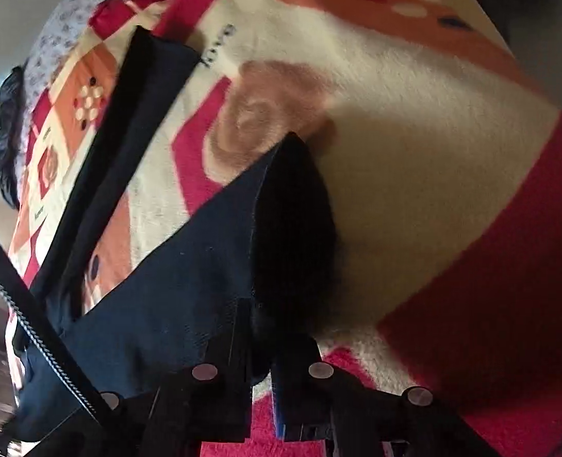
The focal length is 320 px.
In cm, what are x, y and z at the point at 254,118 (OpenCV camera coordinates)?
(-1.7, -7.2, 20.1)

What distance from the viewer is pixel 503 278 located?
3.04 inches

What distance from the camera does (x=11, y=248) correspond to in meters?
0.74

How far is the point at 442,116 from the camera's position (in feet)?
0.36

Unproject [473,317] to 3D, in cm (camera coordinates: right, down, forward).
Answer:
(5.8, 2.6, 8.0)

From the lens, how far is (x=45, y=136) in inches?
30.01

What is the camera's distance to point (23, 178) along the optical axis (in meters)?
0.92

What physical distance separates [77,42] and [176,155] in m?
0.86

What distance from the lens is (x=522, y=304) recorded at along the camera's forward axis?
71mm

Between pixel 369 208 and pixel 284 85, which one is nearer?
pixel 369 208

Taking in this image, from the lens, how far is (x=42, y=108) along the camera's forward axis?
78.0cm

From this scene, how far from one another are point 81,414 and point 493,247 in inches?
4.87

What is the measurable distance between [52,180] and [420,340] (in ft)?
3.04

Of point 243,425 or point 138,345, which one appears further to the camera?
point 138,345

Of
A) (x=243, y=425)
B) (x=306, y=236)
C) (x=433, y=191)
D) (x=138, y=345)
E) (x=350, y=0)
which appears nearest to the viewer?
(x=243, y=425)

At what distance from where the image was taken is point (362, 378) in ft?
0.31

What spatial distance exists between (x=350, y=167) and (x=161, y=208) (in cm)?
17.1

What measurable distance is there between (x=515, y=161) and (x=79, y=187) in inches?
15.62

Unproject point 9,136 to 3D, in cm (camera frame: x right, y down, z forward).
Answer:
(-98.9, -34.4, 81.2)

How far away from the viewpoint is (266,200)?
0.13m

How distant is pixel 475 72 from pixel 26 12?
4.579 feet

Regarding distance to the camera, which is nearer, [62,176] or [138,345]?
[138,345]

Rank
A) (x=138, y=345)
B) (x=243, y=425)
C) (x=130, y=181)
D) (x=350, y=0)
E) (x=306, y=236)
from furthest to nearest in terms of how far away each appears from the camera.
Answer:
(x=130, y=181)
(x=350, y=0)
(x=138, y=345)
(x=306, y=236)
(x=243, y=425)
